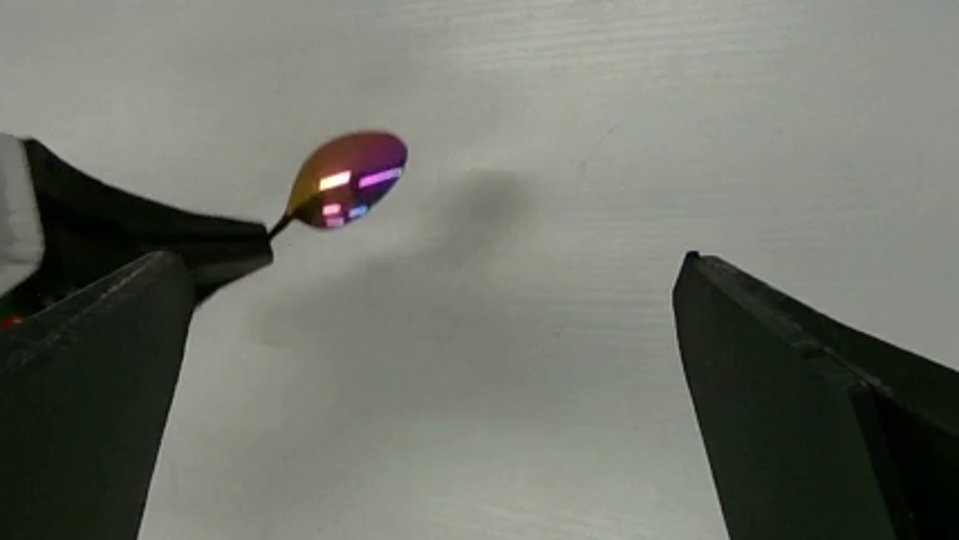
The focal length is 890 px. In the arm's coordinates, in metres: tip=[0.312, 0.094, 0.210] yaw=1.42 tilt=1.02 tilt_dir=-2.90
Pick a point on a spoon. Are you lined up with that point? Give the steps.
Spoon: pixel (348, 180)
Spot straight below the gripper: (735, 230)
Error right in the image ≈ -0.127 m
Error up in the image ≈ 0.020 m
Image right, in the arm's axes = (cos(yaw), sin(yaw)) = (cos(1.42), sin(1.42)) = (0.150, 0.989)
Image up, in the arm's axes = (-sin(yaw), cos(yaw)) = (-0.989, 0.150)
Move = error right × image right + error up × image up = -0.127 × (0.150, 0.989) + 0.020 × (-0.989, 0.150) = (-0.039, -0.123) m
Goal = tip + move = (0.312, 0.094) + (-0.039, -0.123) = (0.273, -0.029) m
Distance to move = √((-0.039)² + (-0.123)²) = 0.129 m
Lined up (within 0.02 m)? 0.129 ≥ 0.02, so no
